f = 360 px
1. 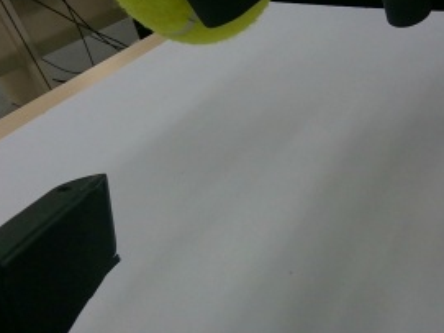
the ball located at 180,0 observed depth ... 118 millimeters.
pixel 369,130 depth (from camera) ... 315 millimeters.
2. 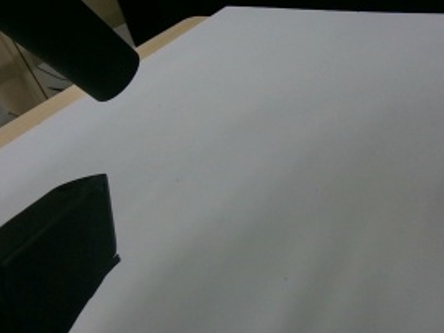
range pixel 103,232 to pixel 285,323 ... 156 millimeters.
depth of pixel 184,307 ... 224 millimeters.
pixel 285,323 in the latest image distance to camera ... 203 millimeters.
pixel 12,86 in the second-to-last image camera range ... 1411 millimeters.
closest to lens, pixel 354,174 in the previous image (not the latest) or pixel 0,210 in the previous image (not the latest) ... Pixel 354,174 in the previous image (not the latest).
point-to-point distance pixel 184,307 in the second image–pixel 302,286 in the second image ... 74 millimeters.
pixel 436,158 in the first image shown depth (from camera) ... 272 millimeters.
